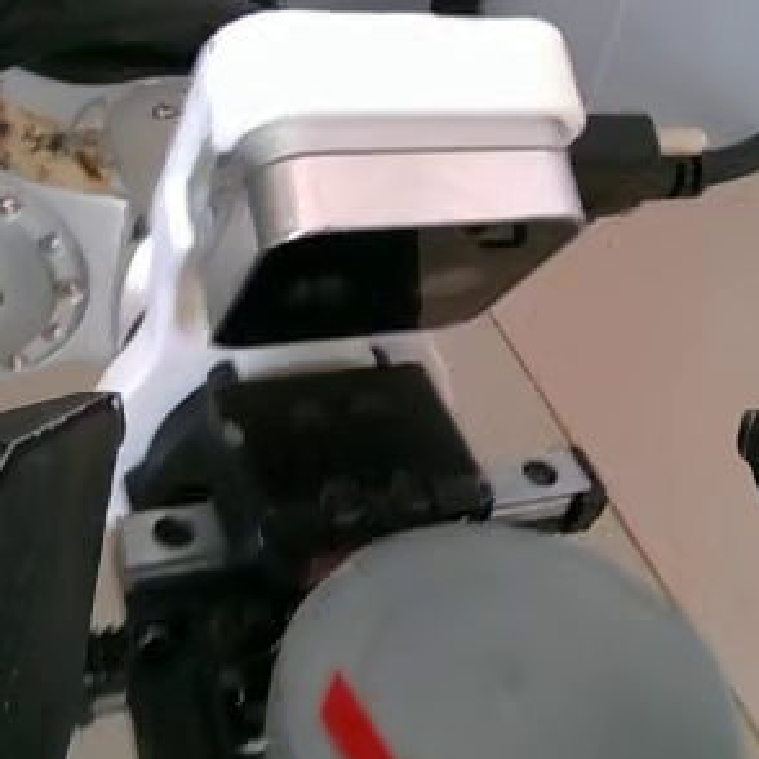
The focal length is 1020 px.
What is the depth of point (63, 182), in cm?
20.0
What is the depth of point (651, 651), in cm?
10.8
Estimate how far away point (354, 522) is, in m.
0.140
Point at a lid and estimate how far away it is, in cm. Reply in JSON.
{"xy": [486, 706], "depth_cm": 10.0}
